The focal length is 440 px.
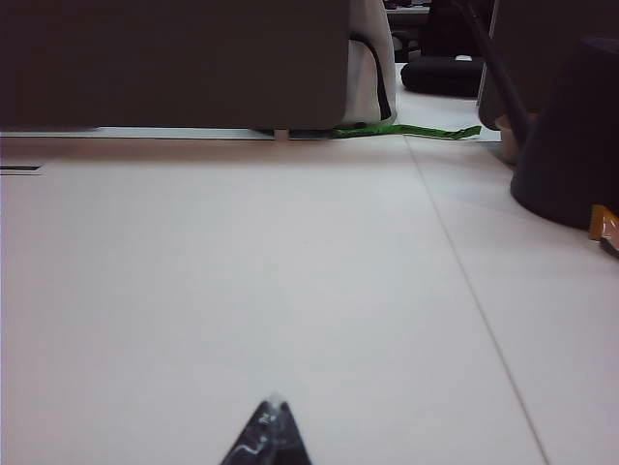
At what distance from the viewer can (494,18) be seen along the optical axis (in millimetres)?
627

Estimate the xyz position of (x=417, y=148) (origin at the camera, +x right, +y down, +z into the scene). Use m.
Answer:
(0.158, -0.127, 0.681)

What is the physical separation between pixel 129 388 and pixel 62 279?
15.5 centimetres

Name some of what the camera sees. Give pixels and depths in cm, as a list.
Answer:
- green strip (406, 131): 74.8 cm

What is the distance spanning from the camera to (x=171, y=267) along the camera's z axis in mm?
401

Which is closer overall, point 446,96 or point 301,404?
point 301,404

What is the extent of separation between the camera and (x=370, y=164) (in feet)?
2.050

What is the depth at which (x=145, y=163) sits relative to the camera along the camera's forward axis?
62.7cm

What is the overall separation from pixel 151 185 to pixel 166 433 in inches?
14.62

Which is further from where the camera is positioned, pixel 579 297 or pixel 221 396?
pixel 579 297

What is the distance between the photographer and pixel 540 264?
1.335 ft

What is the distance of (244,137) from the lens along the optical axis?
28.67 inches

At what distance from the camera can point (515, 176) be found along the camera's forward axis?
0.541 m

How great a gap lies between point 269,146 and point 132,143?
216 mm

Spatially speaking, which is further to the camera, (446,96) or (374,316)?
(446,96)

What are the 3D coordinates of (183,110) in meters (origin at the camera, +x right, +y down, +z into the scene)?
(-0.204, -0.186, 0.683)

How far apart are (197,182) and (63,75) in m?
0.290

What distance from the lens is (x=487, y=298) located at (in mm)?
362
